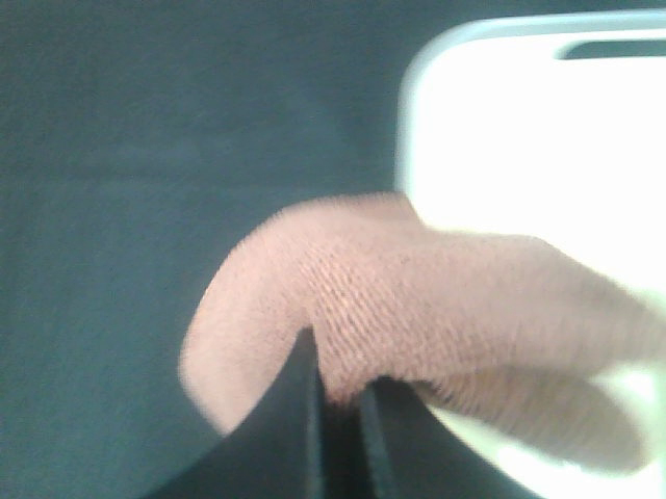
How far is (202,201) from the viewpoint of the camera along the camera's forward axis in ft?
1.730

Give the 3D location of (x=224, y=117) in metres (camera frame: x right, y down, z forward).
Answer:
(-0.116, -0.121, 0.554)

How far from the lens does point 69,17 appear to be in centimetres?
62.5

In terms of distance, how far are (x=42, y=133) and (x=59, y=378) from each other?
0.271 m

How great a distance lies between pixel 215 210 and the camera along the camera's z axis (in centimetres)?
52.2

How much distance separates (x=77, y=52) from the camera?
23.91 inches

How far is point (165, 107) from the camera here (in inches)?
22.37

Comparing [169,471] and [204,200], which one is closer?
[169,471]

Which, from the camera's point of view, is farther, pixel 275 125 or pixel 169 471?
pixel 275 125

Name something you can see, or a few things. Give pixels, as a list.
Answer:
- towel (417, 300)

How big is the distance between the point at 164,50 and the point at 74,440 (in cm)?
41.2

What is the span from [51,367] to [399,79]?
44.1cm

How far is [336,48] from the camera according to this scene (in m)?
0.560

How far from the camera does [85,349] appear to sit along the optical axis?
19.50 inches

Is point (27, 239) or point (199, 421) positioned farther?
point (27, 239)

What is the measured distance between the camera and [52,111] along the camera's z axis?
1.928 feet

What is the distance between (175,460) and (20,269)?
254 mm

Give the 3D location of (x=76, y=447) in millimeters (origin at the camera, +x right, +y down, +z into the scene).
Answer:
(-228, 192, 468)
